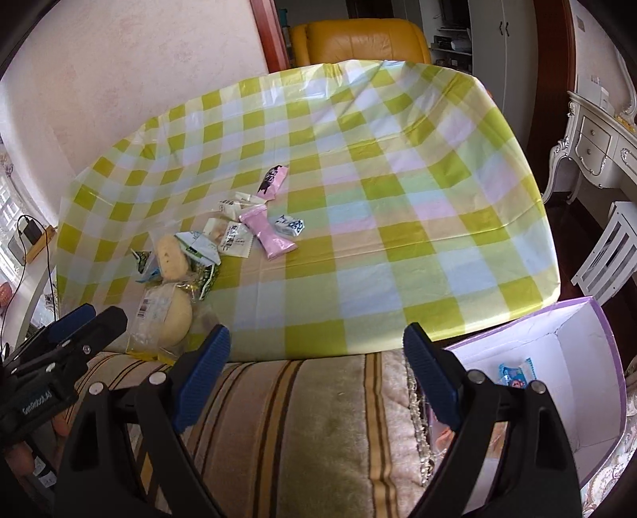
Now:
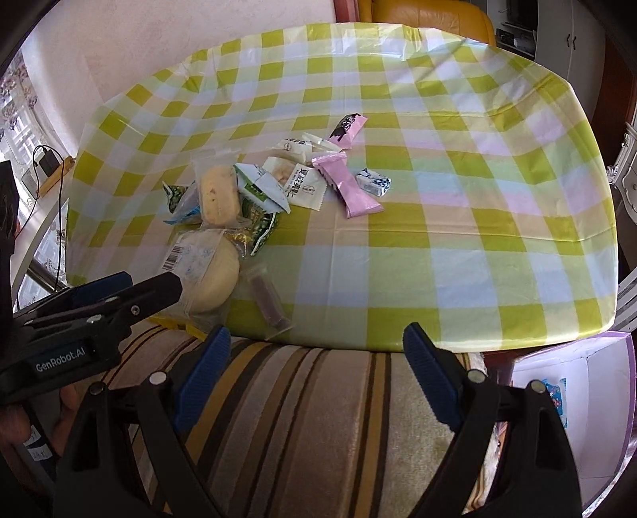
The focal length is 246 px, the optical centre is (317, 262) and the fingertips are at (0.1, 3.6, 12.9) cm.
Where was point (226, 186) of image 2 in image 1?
[175, 249]
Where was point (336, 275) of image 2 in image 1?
[261, 306]
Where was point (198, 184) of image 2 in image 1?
[155, 250]
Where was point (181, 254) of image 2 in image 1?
[149, 304]
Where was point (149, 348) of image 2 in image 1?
[133, 374]
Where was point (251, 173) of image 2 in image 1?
[188, 238]
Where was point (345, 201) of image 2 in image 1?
[264, 247]
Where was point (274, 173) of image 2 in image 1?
[212, 233]
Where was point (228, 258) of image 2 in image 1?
[182, 303]
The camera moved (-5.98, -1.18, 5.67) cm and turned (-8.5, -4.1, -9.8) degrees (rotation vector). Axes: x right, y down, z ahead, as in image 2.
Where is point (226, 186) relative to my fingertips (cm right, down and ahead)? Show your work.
Same point in image 1: (175, 249)
Lens distortion: too large to triangulate
Estimated depth ≈ 20.3 cm
Right of the camera ≈ -8.2 cm
Down from the camera ≈ -6.8 cm
Offset = (right, down, depth) - fingertips = (-8.2, -6.8, 20.3) - (0.1, 3.6, 12.9) = (-8.3, -10.4, 7.4) cm
Between the fingers? no
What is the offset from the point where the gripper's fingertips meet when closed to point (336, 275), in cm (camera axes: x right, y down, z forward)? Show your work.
Same point in image 1: (261, 306)
Lens distortion: small
Corrected for the turn = (261, 306) rotated by (8.5, 4.1, 9.8) degrees = (276, 260)
Parallax in x = 276 - 336 = -60 px
Pixels from centre = 276 - 317 = -41 px
Depth = (focal length × move right - pixels from centre × move ahead) / parallax = (246 × (-5.98) - (-41) × 5.67) / (-60) = (-1471.08 - (-232.47)) / (-60) = -1238.61 / (-60) = 20.6 cm
Right of the camera = (x - centre x) × depth / focal length = (336 - 317) × 20.6 / 246 = 1.6 cm
Down from the camera = (y - centre y) × depth / focal length = (275 - 262) × 20.6 / 246 = 1.1 cm
Offset = (right, down, depth) - fingertips = (1.6, 1.1, 20.6) - (0.1, 3.6, 12.9) = (1.5, -2.5, 7.7) cm
Between the fingers? no
